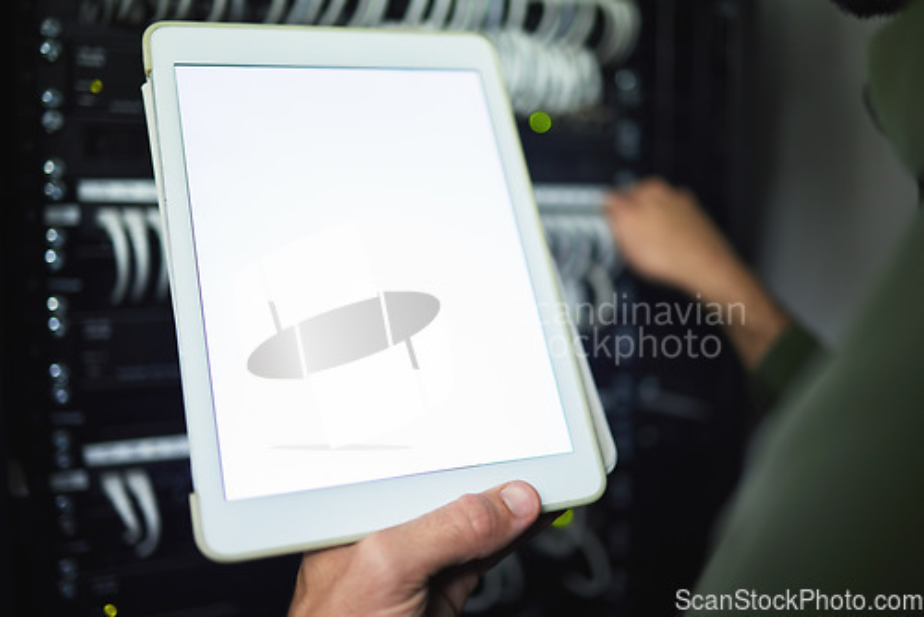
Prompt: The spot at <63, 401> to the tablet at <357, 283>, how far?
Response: Around 248 millimeters, point to point.

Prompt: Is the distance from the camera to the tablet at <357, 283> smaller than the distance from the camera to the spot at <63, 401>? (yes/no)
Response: Yes.

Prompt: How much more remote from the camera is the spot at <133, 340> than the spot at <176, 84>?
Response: Estimated 181 millimeters.

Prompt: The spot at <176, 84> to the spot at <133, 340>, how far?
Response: Just about 228 millimeters.

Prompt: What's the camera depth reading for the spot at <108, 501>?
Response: 718 millimeters, roughly.

